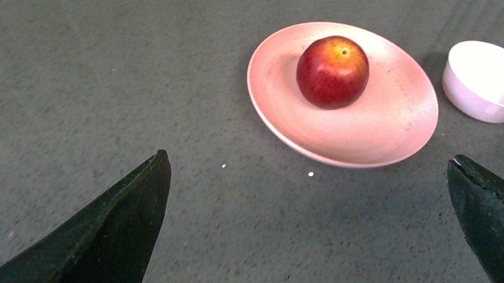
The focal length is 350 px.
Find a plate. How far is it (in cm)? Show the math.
Location: (388, 126)
Endpoints: (250, 95), (435, 95)
Span in pixels = 435 - 250 = 185 px
Actual span ≈ 21.2 cm
Depth = focal length × actual span / span in pixels = 350 × 21.2 / 185 = 40.1 cm
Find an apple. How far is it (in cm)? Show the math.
Location: (333, 66)
Endpoints: (307, 98), (359, 46)
Span in pixels = √((359 - 307)² + (98 - 46)²) = 74 px
Actual span ≈ 7.9 cm
Depth = focal length × actual span / span in pixels = 350 × 7.9 / 74 = 37.4 cm
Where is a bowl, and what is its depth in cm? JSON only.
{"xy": [489, 82], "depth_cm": 46.0}
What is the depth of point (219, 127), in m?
0.365
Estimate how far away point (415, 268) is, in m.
0.288
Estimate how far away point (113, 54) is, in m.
0.421
